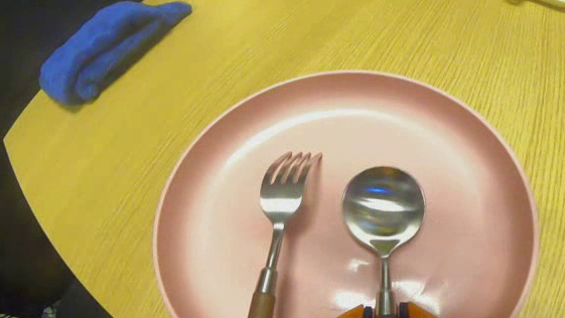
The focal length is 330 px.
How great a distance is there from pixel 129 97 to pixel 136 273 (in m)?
0.204

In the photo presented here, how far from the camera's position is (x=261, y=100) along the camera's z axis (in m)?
0.211

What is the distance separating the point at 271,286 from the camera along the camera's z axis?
0.143 meters

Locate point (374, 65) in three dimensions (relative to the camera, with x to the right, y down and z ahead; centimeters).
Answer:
(6.8, -8.6, 24.5)

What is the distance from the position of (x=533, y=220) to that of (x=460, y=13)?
0.889ft

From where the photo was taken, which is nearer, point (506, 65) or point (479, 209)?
point (479, 209)

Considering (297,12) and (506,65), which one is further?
(297,12)

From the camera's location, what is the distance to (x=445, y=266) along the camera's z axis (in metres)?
0.137

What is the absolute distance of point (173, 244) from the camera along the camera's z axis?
17.7 cm

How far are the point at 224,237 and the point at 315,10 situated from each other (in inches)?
10.90

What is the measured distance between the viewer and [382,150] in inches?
7.33

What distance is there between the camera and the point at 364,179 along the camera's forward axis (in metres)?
0.169

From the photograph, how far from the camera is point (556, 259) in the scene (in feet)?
0.402

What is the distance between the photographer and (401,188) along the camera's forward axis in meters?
0.160

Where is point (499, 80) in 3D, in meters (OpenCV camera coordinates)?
(0.161, -0.075, 0.208)

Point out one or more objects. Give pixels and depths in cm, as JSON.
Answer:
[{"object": "glossy metal spoon", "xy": [384, 209], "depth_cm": 15.7}, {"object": "matt pink plate", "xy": [223, 209], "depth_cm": 19.4}]

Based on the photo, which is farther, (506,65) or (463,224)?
(506,65)

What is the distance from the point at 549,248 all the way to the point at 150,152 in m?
0.284
